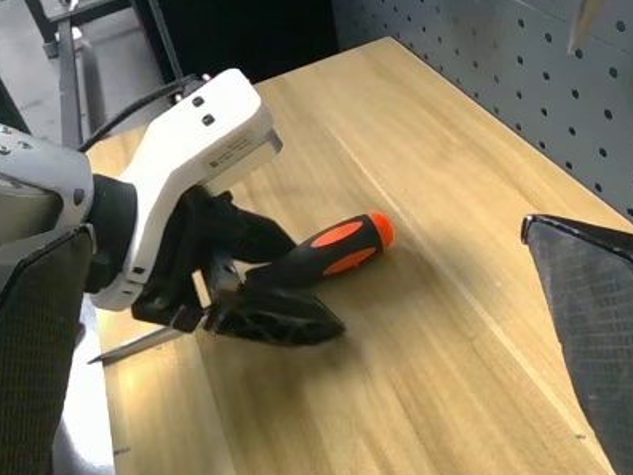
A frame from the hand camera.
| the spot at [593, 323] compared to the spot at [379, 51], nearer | the spot at [593, 323] |
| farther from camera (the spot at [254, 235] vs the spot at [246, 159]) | the spot at [254, 235] |
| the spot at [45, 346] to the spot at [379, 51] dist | 505mm |
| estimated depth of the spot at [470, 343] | 313mm |
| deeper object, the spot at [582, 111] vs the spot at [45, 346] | the spot at [582, 111] |
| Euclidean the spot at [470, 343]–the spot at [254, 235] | 115mm |
